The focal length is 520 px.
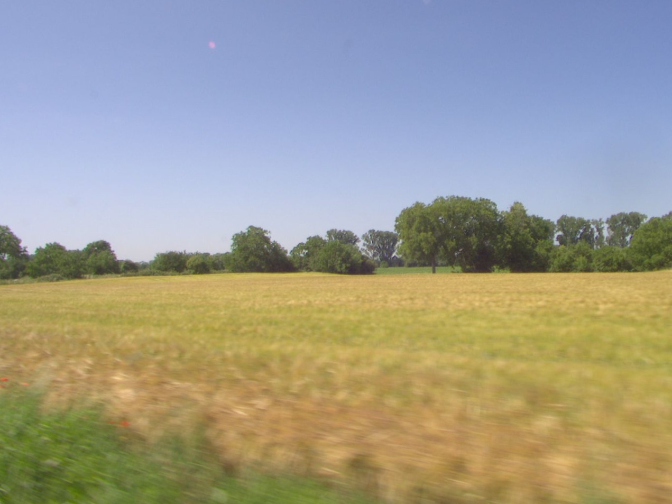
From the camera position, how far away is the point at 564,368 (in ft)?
23.1

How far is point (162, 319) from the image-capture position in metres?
15.9

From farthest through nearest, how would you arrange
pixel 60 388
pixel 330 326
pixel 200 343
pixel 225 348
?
pixel 330 326 → pixel 200 343 → pixel 225 348 → pixel 60 388

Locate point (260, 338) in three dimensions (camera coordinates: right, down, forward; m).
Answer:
(-1.65, 1.86, 11.69)

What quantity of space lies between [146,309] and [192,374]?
14.7 metres

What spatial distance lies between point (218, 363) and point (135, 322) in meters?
9.60

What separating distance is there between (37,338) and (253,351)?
4.81 m

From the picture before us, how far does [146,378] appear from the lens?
6.26 meters

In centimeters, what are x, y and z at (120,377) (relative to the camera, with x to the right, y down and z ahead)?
(-254, 145, 646)

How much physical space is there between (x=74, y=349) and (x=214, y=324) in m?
5.46

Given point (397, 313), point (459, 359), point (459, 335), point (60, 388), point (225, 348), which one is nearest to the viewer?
point (60, 388)

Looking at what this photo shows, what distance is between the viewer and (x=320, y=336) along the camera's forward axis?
39.2 ft

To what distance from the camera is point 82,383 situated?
552cm

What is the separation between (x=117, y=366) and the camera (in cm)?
716

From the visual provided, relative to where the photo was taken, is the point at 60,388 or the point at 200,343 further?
the point at 200,343

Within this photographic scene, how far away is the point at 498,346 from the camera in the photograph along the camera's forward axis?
9.35 metres

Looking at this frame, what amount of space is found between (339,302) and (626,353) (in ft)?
43.8

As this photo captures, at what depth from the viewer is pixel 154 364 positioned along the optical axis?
7.49m

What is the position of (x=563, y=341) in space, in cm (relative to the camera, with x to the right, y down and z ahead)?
(443, 168, 963)

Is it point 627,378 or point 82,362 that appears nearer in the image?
point 627,378

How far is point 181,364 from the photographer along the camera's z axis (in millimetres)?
7333

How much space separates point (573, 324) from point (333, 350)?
6454 mm

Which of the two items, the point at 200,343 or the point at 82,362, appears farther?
the point at 200,343
